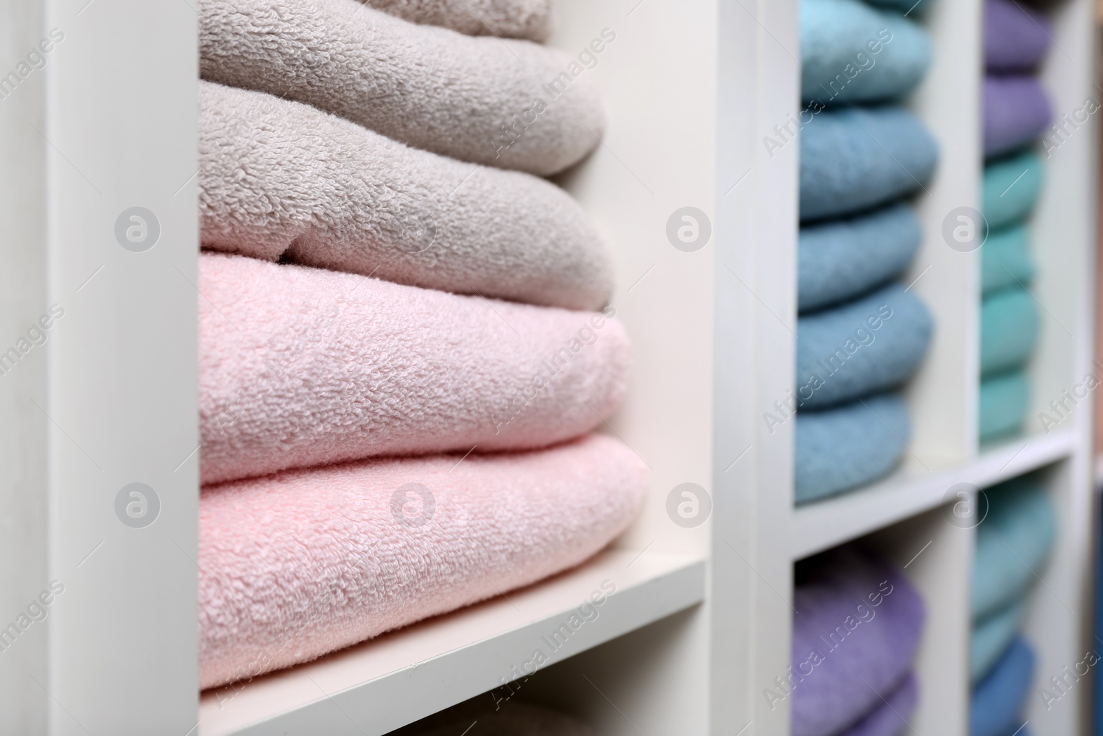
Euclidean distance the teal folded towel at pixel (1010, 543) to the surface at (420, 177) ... 88.4 centimetres.
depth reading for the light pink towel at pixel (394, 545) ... 68.1 centimetres.
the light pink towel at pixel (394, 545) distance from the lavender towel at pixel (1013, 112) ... 90.7 centimetres.
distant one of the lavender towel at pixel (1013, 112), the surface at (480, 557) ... The lavender towel at pixel (1013, 112).
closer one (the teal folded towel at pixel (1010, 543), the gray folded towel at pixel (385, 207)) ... The gray folded towel.
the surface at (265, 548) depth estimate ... 63.4 centimetres.
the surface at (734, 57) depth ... 84.7 centimetres.
